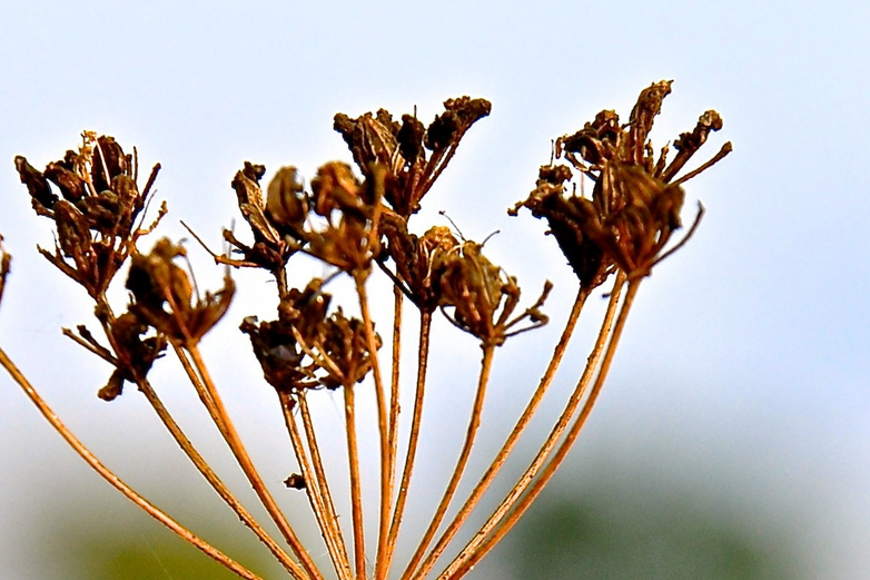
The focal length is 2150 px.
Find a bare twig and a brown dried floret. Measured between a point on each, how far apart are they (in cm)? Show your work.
Bare twig: at (130, 489), depth ≈ 12.5 cm
Brown dried floret: at (619, 190), depth ≈ 12.0 cm
Gap in the image plane ≈ 3.2 cm
Depth gap = 12.5 - 12.0 = 0.5 cm
Distance = √(gap in the image plane² + depth gap²) = √(3.2² + 0.5²) = 3.2 cm
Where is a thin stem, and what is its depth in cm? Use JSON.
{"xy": [540, 483], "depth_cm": 12.6}
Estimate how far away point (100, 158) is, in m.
0.124
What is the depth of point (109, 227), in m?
0.124
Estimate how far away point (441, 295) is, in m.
0.124
